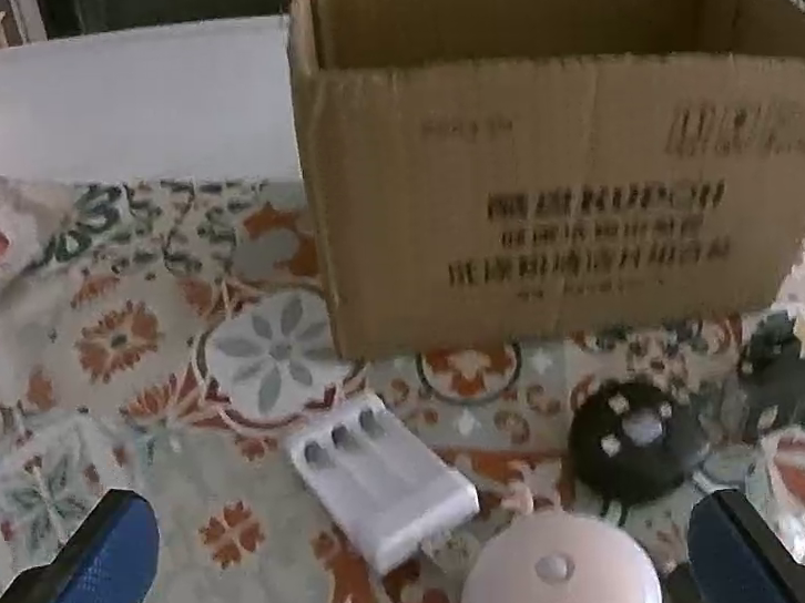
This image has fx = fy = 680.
(1) Would the white battery holder seen at 372,471 slide through a gap that the cardboard box seen at 538,141 only barely fits through?
Solution: yes
(2) Held at the same distance in front of a wrist camera, which would block more of the view, the cardboard box seen at 538,141 or the white battery holder seen at 372,471?
Solution: the cardboard box
(3) Want the cardboard box seen at 538,141 farther from the image centre? Push it from which side, left or right?
Solution: left
